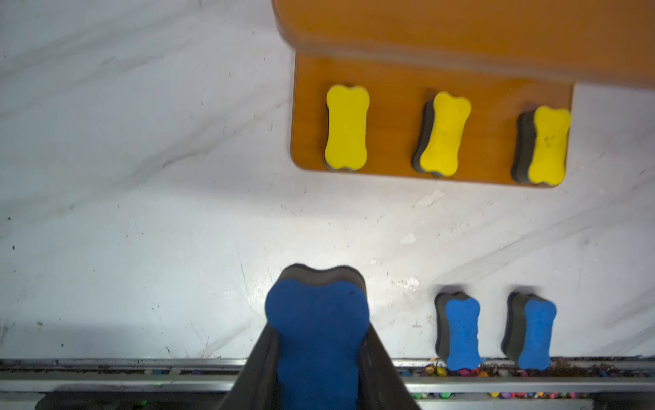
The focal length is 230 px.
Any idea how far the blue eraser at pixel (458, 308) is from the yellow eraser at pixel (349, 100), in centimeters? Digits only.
22.4
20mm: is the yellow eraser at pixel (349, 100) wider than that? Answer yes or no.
Yes.
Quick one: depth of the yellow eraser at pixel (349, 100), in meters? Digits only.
0.213
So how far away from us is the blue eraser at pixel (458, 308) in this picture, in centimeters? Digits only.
23.7
